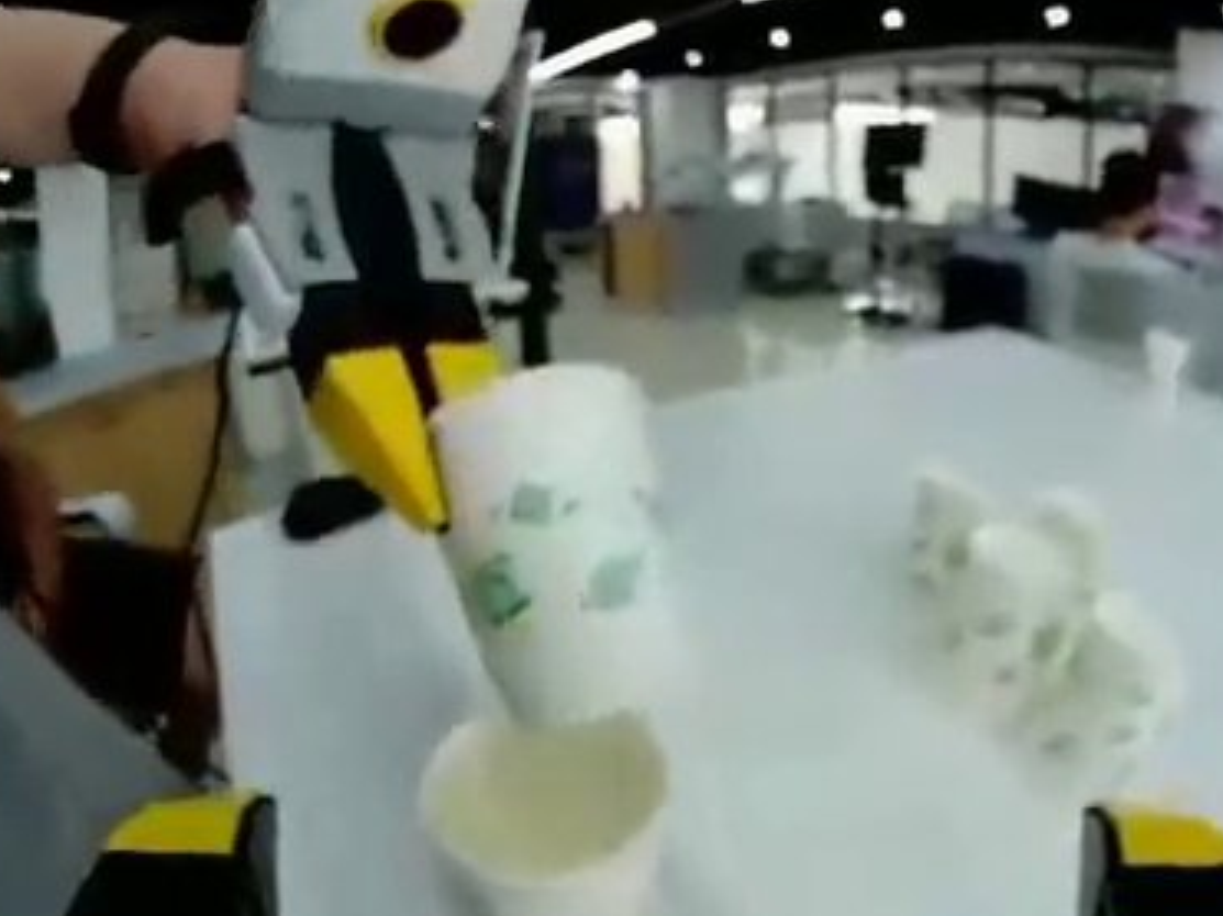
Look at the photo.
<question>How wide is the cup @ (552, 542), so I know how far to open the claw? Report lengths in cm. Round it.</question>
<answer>5 cm</answer>
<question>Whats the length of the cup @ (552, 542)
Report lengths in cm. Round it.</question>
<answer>8 cm</answer>
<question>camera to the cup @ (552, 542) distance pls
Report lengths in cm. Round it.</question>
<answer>16 cm</answer>
